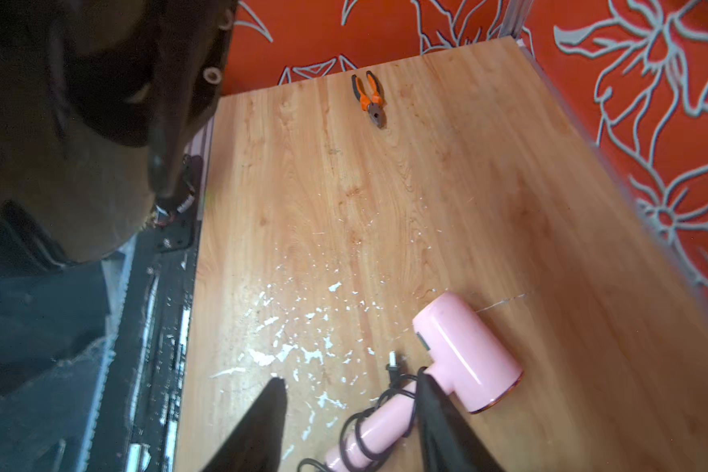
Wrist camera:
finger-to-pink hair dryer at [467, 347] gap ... 25 cm
